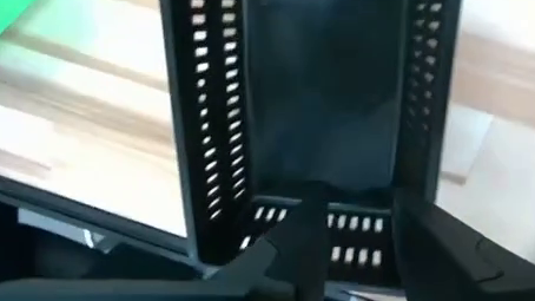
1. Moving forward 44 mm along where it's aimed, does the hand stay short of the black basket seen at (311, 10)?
yep
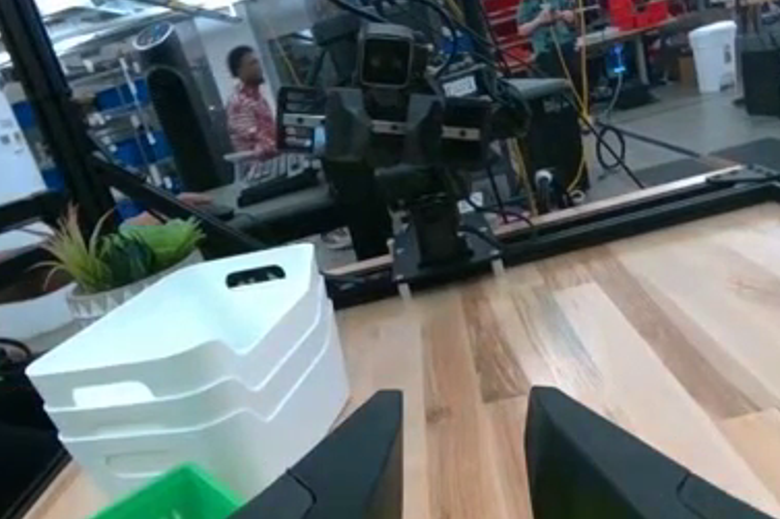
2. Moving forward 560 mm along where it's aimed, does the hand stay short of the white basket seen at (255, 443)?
nope
